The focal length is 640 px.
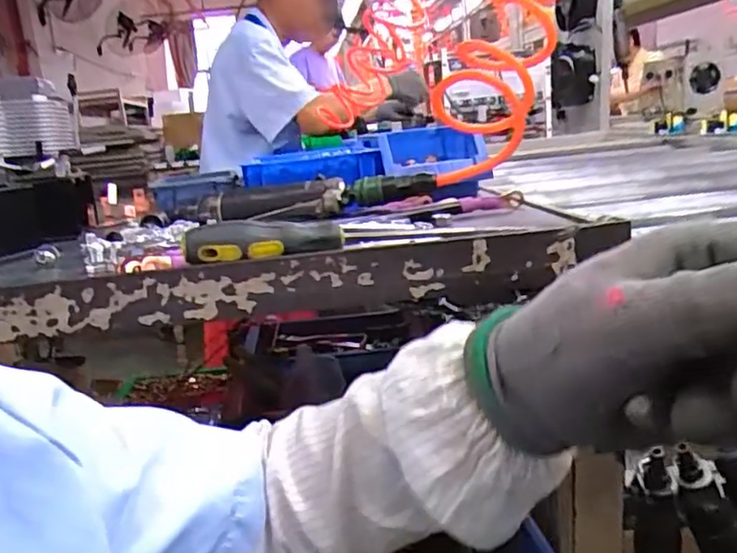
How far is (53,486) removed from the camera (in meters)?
0.244

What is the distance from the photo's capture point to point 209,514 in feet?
1.030

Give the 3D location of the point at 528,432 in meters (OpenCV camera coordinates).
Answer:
(0.067, 0.066, 0.271)

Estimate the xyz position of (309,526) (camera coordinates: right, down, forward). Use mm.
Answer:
(-32, 135, 342)

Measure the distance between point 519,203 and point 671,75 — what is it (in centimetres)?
203.2

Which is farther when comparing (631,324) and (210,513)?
(210,513)

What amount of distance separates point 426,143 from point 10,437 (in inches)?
25.63

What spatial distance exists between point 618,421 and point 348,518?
0.512ft

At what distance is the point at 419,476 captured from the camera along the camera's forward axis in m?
0.282

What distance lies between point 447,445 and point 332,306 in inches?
6.90

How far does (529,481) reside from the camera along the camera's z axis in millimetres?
295

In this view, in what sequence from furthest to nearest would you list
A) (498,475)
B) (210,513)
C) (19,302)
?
1. (19,302)
2. (210,513)
3. (498,475)

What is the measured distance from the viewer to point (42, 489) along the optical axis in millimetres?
241

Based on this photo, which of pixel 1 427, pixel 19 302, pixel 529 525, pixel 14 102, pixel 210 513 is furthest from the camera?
pixel 14 102

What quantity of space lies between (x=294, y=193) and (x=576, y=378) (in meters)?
0.395

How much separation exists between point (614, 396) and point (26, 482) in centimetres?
22.3

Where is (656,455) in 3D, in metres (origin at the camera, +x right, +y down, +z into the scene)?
(0.247, 0.154, 0.561)

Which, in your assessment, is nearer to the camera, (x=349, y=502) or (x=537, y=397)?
(x=537, y=397)

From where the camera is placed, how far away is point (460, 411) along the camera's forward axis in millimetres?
277

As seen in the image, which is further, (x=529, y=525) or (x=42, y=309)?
(x=529, y=525)

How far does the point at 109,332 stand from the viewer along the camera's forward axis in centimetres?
41.9

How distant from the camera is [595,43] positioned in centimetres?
146.1

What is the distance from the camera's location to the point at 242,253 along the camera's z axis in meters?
0.414
